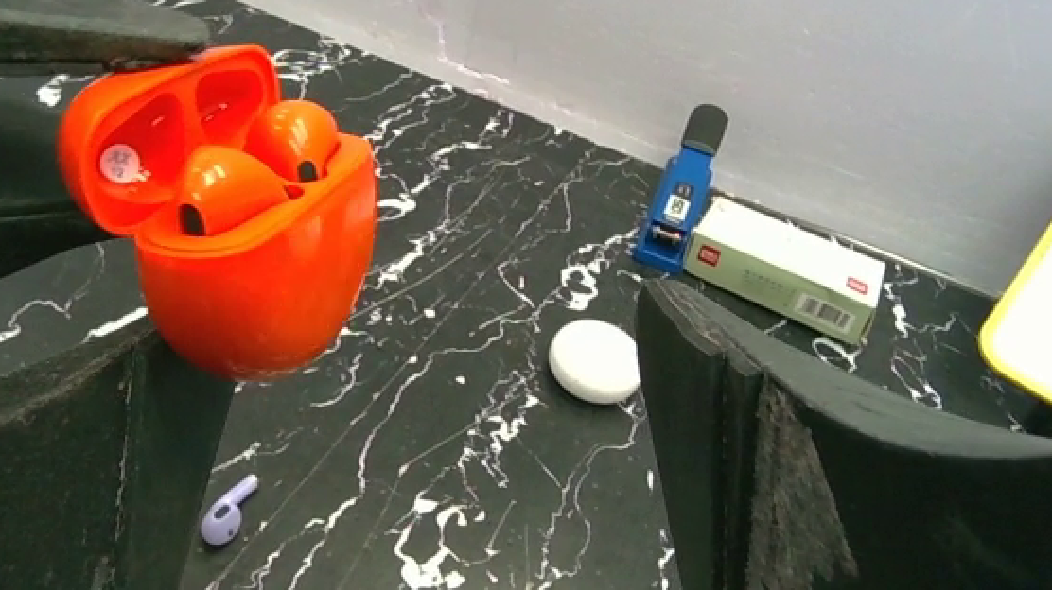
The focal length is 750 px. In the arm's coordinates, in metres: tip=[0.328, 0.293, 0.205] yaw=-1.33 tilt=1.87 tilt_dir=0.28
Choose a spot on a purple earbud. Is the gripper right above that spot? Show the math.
Purple earbud: at (220, 526)
Where the gripper would land: below the image
Error right in the image ≈ -0.063 m
Error up in the image ≈ 0.056 m
Image right, in the arm's axes = (cos(yaw), sin(yaw)) = (cos(-1.33), sin(-1.33)) = (0.238, -0.971)
Image up, in the arm's axes = (-sin(yaw), cos(yaw)) = (0.971, 0.238)
Move = error right · image right + error up · image up = -0.063 · (0.238, -0.971) + 0.056 · (0.971, 0.238) = (0.039, 0.075) m
Target = tip + move = (0.328, 0.293) + (0.039, 0.075) = (0.367, 0.368) m
Distance to move = √(0.039² + 0.075²) = 0.085 m
Lined up (within 0.02 m)? 0.085 ≥ 0.02, so no
